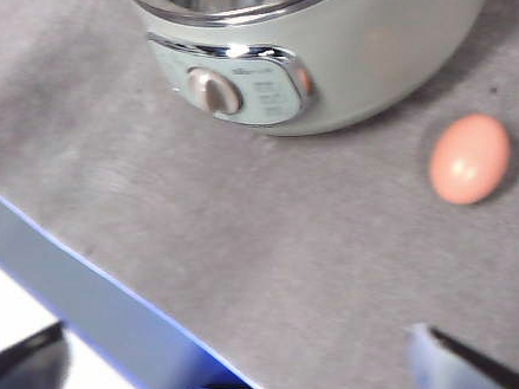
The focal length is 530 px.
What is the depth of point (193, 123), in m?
0.460
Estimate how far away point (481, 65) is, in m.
0.380
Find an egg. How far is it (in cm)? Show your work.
Pixel: (472, 150)
Edge pixels: (449, 201), (491, 117)
Size in pixels = √((491 - 449)² + (201 - 117)²) = 94 px
Actual size ≈ 5.8 cm
Distance from the camera = focal length · actual size / size in pixels = 530 · 5.8 / 94 = 32.7 cm
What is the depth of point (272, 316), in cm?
36.5
